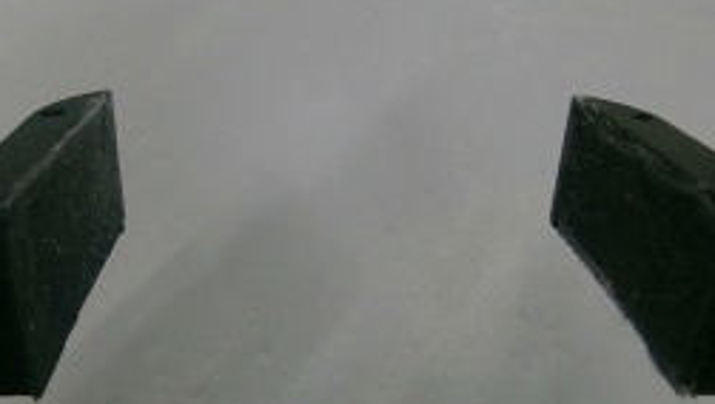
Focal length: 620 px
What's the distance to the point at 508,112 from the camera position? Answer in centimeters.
16.4cm
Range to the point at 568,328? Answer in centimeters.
14.5cm
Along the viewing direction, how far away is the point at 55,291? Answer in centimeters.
8.0cm
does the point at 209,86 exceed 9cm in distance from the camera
yep
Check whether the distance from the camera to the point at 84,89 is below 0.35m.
yep
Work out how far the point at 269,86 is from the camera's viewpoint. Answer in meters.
0.157m
